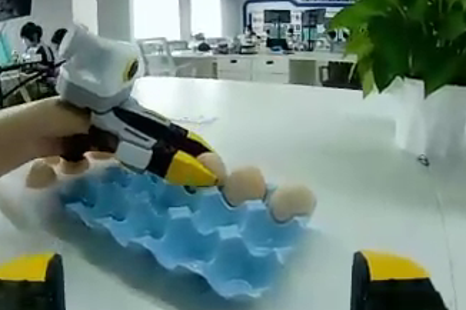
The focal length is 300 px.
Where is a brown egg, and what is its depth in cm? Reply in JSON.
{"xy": [246, 185], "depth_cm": 27.8}
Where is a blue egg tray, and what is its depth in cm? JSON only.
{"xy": [236, 247], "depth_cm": 21.2}
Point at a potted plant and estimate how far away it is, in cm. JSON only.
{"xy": [426, 27], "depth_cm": 33.2}
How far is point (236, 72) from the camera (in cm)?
303.1
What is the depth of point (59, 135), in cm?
27.7
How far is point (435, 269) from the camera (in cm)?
18.2
